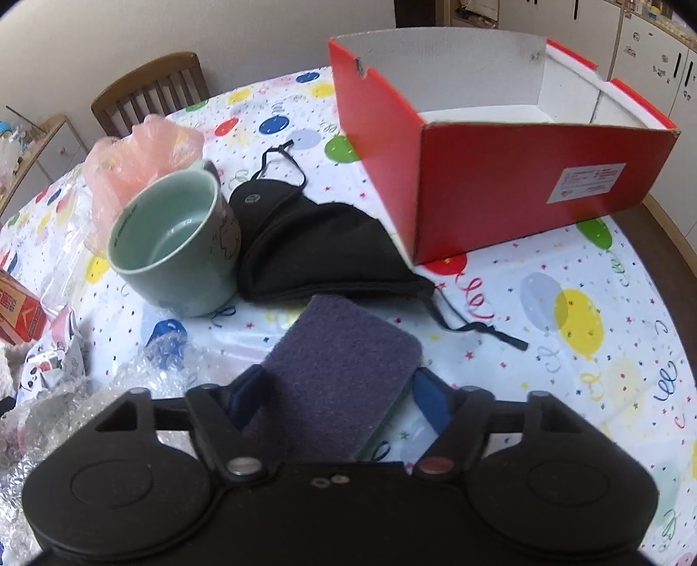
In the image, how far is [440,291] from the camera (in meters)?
0.21

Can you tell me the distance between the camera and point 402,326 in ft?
0.66

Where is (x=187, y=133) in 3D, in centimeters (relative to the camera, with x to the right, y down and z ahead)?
(-14.2, -15.2, 24.8)

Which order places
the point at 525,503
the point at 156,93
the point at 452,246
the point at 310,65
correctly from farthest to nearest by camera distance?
the point at 310,65 → the point at 156,93 → the point at 452,246 → the point at 525,503

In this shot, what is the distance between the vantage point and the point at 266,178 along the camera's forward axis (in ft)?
0.96

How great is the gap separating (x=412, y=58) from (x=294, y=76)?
25.0 cm

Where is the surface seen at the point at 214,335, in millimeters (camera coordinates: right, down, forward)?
(-89, 26, 213)

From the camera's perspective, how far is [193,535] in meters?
0.04

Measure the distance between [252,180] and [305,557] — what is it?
30.7cm

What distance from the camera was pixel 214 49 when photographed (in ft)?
2.69

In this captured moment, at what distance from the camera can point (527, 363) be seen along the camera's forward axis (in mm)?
177

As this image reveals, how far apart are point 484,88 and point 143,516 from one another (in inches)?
17.62

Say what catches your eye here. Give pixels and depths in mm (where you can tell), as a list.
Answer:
- open red box [501,174]: 158 mm
- purple scouring sponge [336,375]: 163 mm
- green mug [174,253]
- black fabric mask [323,253]: 187 mm

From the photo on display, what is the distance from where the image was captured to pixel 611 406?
0.492ft

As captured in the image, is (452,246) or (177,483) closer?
(177,483)

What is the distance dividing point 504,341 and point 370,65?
11.27 inches

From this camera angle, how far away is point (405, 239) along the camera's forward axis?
22.1 centimetres

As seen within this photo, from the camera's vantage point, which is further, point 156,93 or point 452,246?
point 156,93
